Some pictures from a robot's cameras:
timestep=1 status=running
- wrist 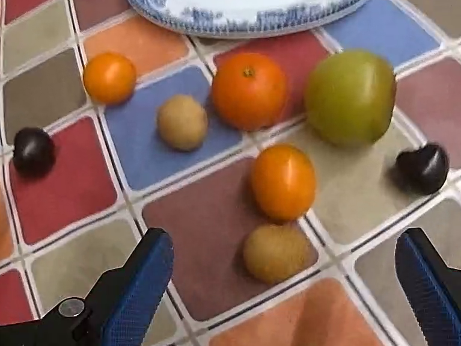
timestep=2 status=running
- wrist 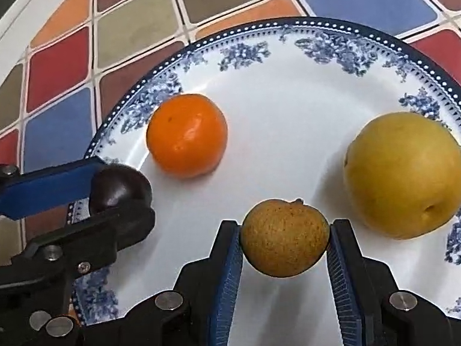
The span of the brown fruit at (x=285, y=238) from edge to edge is 27 millimetres.
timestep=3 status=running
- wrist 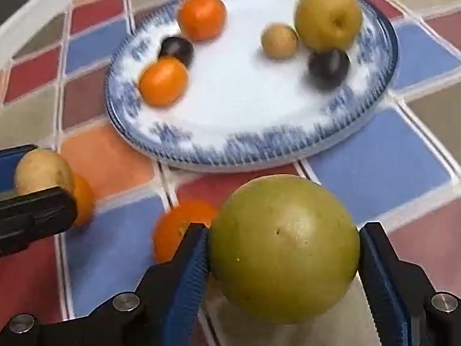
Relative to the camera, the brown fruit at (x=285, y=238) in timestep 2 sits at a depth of 107 millimetres.
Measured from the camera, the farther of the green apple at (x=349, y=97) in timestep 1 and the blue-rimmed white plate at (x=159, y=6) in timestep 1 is the blue-rimmed white plate.
